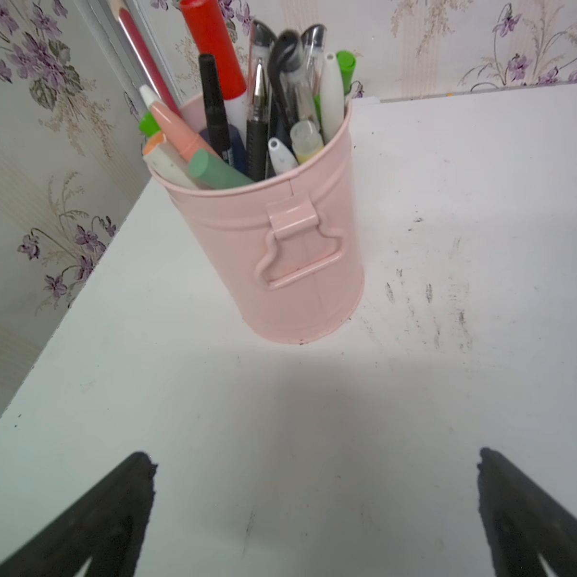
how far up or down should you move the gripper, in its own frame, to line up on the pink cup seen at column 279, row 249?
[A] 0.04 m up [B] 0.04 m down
A
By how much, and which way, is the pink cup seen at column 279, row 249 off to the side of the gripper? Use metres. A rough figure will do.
0.02 m to the left
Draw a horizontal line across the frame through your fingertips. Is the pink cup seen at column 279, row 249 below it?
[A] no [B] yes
A
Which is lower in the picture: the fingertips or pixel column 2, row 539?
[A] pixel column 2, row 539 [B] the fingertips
A
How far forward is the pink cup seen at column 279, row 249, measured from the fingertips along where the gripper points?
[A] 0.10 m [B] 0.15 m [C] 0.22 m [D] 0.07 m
D
